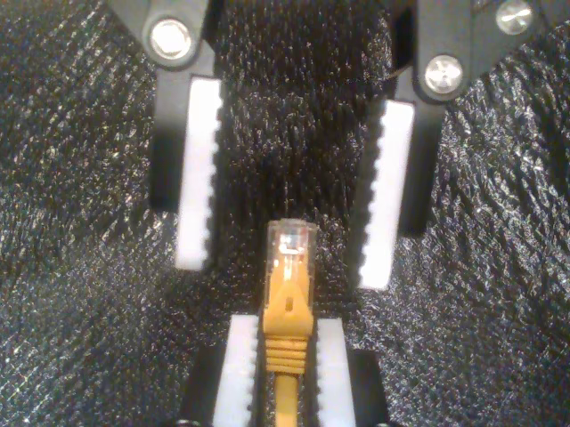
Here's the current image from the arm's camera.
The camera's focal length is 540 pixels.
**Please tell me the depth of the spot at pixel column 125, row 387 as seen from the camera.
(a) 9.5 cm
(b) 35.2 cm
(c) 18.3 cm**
b

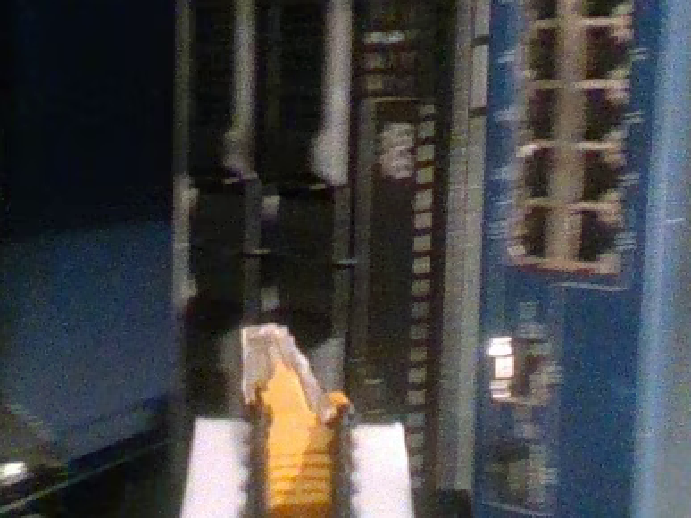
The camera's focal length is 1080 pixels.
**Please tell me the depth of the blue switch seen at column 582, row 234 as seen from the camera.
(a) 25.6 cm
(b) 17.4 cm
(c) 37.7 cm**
a

